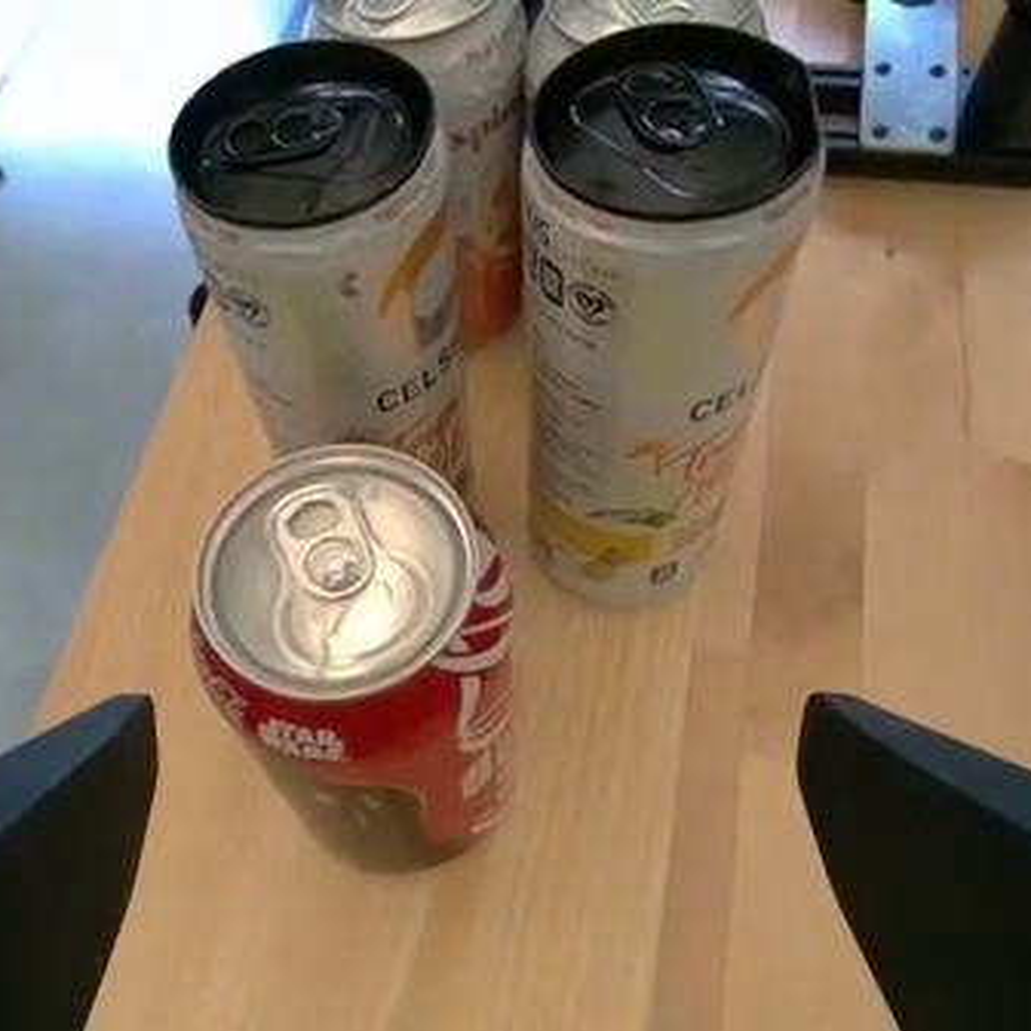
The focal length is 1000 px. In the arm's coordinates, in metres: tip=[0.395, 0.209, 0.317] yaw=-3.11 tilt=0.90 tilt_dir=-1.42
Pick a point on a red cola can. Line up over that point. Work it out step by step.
Red cola can: pixel (351, 664)
Going straight down, the gripper lands at: (512, 982)
Gap right in the picture: about -0.023 m
Gap up in the picture: about 0.036 m
Picture right, in the arm's axes = (cos(yaw), sin(yaw)) = (cos(-3.11), sin(-3.11)) = (-1.000, -0.032)
Picture up, in the arm's axes = (-sin(yaw), cos(yaw)) = (0.032, -1.000)
Move = gap right * picture right + gap up * picture up = -0.023 * (-1.000, -0.032) + 0.036 * (0.032, -1.000) = (0.024, -0.035) m
Target = tip + move = (0.395, 0.209) + (0.024, -0.035) = (0.419, 0.174) m
Distance to move = sqrt(0.024^2 + (-0.035)^2) = 0.042 m
Already lined up (within 0.02 m)? 0.042 >= 0.02, so no
